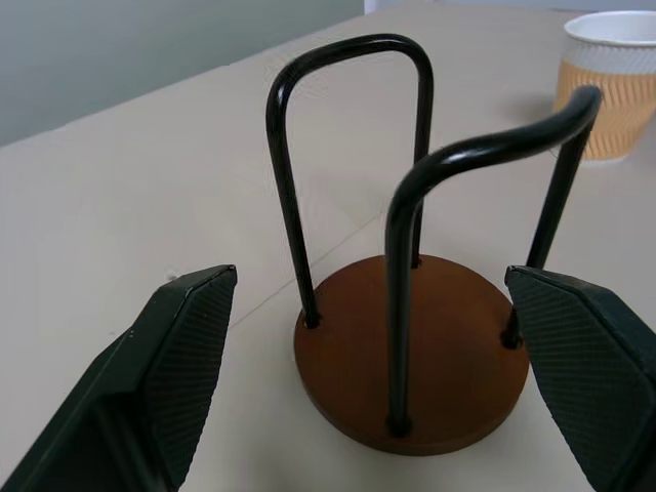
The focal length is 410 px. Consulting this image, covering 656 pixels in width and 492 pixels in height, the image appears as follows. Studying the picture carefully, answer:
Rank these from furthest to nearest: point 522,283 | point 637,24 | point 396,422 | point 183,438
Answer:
point 637,24
point 396,422
point 522,283
point 183,438

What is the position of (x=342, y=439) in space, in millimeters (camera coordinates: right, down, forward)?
(5, 76, 159)

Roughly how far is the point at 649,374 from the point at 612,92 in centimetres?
26.3

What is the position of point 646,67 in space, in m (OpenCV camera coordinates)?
(0.191, -0.109, 0.239)

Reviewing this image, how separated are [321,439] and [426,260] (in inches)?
4.31

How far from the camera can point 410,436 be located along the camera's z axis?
0.150 metres

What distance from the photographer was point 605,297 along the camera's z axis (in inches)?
2.88

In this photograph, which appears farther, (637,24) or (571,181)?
(637,24)

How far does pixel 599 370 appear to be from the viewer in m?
0.068

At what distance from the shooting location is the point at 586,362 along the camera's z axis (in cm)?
7.2

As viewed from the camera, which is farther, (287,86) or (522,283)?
(287,86)

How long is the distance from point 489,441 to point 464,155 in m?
0.122

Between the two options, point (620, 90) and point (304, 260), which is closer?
point (304, 260)

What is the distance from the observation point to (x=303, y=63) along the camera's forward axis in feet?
0.384

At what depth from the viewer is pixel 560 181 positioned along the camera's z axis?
114mm

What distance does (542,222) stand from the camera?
12.5 centimetres

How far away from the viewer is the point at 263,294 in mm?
224

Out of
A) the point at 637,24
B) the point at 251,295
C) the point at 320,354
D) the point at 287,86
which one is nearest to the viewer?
the point at 287,86

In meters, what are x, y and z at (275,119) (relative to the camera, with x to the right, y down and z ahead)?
(-0.016, -0.039, 0.121)

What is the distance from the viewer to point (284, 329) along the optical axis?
0.669 feet

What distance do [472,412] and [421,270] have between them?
8.3 centimetres

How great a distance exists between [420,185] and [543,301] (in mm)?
38

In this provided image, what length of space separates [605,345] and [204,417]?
7.4 cm
